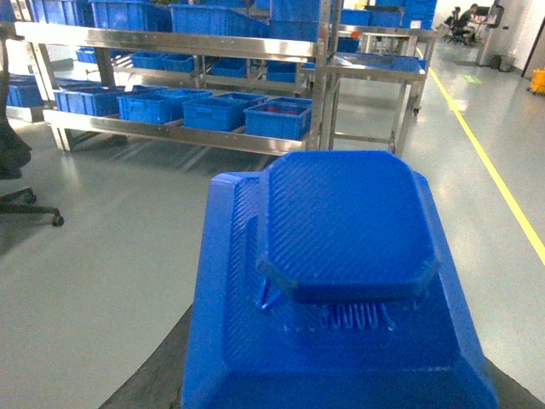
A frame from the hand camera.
Operator: Any bottom shelf in view? Answer yes or no.
Robot: Yes.
Operator: Find the distance between point (225, 258) and the camera. [cm]
Robot: 7.0
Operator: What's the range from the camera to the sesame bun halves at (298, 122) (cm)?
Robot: Not in view.
Operator: Distance of point (288, 308) relative to point (88, 107) (cm)?
Robot: 265.8
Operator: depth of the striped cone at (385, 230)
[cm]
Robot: Not in view.
